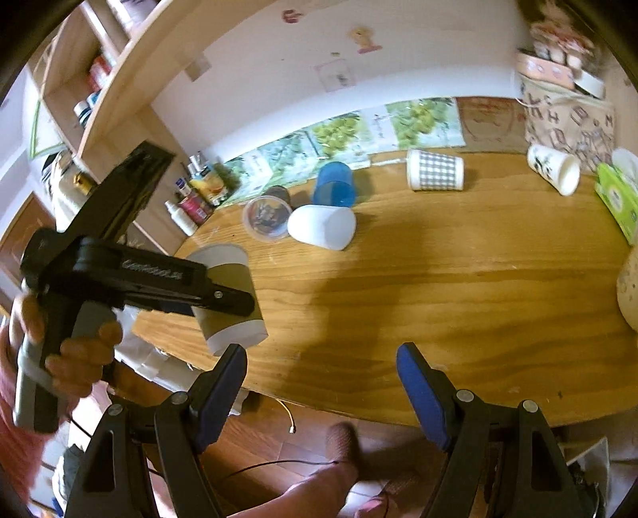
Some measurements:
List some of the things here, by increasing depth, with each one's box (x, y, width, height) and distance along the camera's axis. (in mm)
1. gray checkered cup: [407, 149, 57, 42], 315 mm
2. white cup: [288, 205, 68, 46], 317 mm
3. blue plastic cup: [313, 162, 43, 45], 376 mm
4. clear plastic cup: [243, 196, 49, 46], 437 mm
5. white bottle: [165, 201, 33, 35], 628 mm

